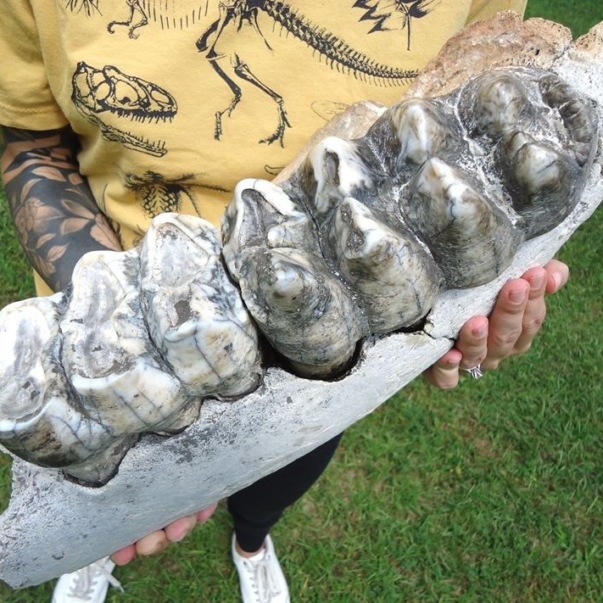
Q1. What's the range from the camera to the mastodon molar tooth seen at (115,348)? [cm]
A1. approximately 40.5 centimetres

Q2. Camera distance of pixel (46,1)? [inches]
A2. approximately 20.3 inches

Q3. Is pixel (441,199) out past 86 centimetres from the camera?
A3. no

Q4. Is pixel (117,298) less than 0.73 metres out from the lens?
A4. yes

